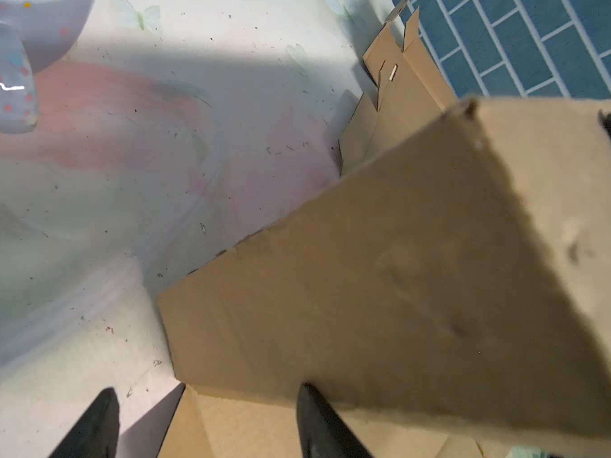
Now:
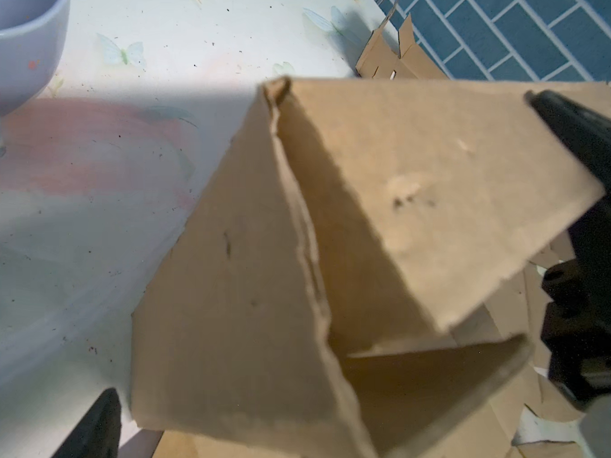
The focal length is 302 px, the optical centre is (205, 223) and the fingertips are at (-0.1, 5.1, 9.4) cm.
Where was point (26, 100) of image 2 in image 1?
[48, 65]
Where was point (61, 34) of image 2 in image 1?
out of view
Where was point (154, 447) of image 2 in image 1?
[169, 421]
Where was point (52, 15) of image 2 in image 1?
out of view
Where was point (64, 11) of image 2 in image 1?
out of view
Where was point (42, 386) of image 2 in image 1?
[61, 363]
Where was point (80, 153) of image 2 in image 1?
[96, 126]
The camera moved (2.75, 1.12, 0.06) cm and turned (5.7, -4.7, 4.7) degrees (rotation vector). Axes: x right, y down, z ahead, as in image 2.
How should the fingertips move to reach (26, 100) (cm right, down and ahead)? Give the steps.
In image 1: (48, 65)
Lens distortion: small
Corrected for the turn = (48, 65) rotated by (-5.7, 4.7, -4.7) degrees = (74, 118)
Shift in x = 74 - 26 = 48 px
Pixels from centre = 74 - 205 = -131 px
Depth = (focal length * move right - pixels from centre * move ahead) / shift = (302 * 2.75 - (-131) * 0.06) / 48 = (830.5 - (-7.86)) / 48 = 838.36 / 48 = 17.5 cm
Right of the camera ~ -10.4 cm
Down from the camera ~ -6.7 cm
Offset = (right, down, depth) - fingertips = (-10.4, -6.7, 17.5) - (-0.1, 5.1, 9.4) = (-10.3, -11.8, 8.1) cm
Is that point where the fingertips would close? no
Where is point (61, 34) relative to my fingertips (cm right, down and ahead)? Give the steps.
In image 1: out of view, so can't triangulate
Depth by eye ~ 16.4 cm
Right of the camera ~ -7.8 cm
Down from the camera ~ -9.6 cm
Offset = (right, down, depth) - fingertips = (-7.8, -9.6, 16.4) - (-0.1, 5.1, 9.4) = (-7.7, -14.7, 7.0) cm
Is that point where the fingertips would close? no
